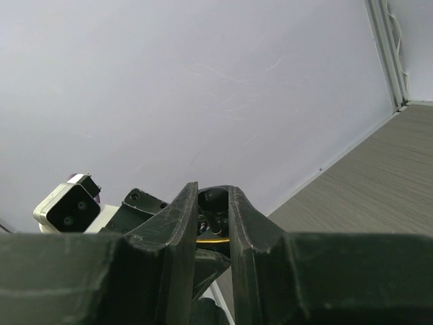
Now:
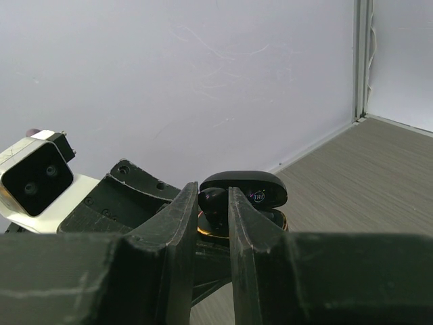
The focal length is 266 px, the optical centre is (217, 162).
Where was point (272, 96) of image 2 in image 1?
[296, 105]
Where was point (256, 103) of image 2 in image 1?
[280, 115]
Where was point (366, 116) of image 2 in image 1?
[408, 103]
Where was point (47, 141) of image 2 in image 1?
[76, 183]
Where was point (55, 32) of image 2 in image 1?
[96, 94]
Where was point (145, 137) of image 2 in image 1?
[181, 166]
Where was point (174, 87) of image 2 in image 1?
[199, 117]
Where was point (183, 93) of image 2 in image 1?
[208, 120]
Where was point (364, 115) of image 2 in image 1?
[405, 103]
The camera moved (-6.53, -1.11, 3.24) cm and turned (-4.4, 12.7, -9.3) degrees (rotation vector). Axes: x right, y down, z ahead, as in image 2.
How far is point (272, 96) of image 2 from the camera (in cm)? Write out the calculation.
Match in image 1: (296, 105)
Lens distortion: small
Without the rotation = (296, 105) rotated by (4.4, -12.7, 9.3) degrees = (245, 95)
Parallax in x = 245 - 272 = -27 px
Pixels from centre = 245 - 217 = 28 px
Depth = (focal length * move right - pixels from centre * move ahead) / parallax = (266 * (-6.53) - 28 * 3.24) / (-27) = (-1736.98 - 90.72) / (-27) = -1827.7 / (-27) = 67.7 cm
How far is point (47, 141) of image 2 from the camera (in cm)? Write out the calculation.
Match in image 1: (76, 183)
Lens distortion: small
Without the rotation = (76, 183) rotated by (4.4, -12.7, 9.3) degrees = (-11, 132)
Parallax in x = -11 - 47 = -58 px
Pixels from centre = -11 - 217 = -228 px
Depth = (focal length * move right - pixels from centre * move ahead) / parallax = (266 * (-6.53) - (-228) * 3.24) / (-58) = (-1736.98 - (-738.72)) / (-58) = -998.26 / (-58) = 17.2 cm
